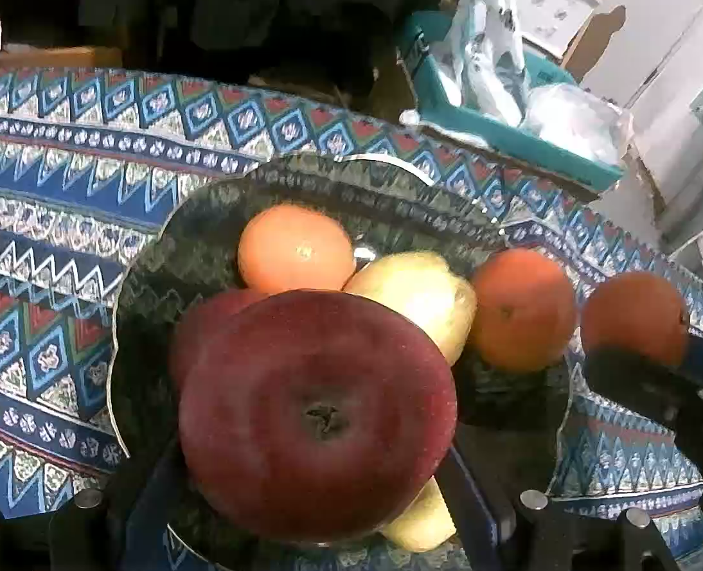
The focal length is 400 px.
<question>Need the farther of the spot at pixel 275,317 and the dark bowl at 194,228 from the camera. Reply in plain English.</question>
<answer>Probably the dark bowl at 194,228.</answer>
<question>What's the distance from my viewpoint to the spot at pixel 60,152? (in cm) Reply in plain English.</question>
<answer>Maybe 22.7 centimeters.</answer>
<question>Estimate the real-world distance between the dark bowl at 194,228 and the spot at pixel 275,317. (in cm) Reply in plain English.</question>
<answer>Roughly 14.0 centimeters.</answer>
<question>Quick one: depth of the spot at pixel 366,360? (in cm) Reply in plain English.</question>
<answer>8.0 centimeters.</answer>
